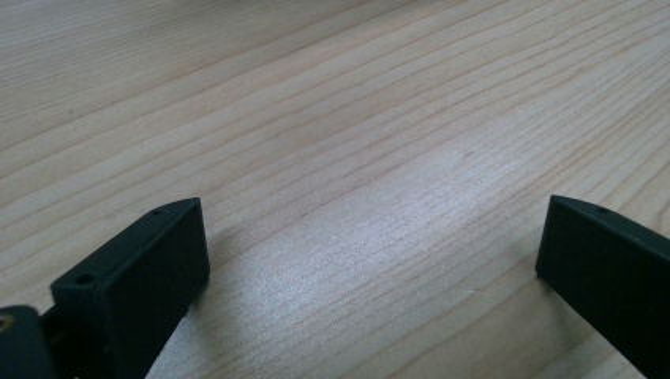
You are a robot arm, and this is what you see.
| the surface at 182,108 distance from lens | 15.6 cm |
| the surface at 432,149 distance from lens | 14.4 cm |
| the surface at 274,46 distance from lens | 17.3 cm |
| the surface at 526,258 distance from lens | 12.3 cm |
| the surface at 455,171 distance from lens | 14.0 cm |
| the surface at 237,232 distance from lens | 12.9 cm |
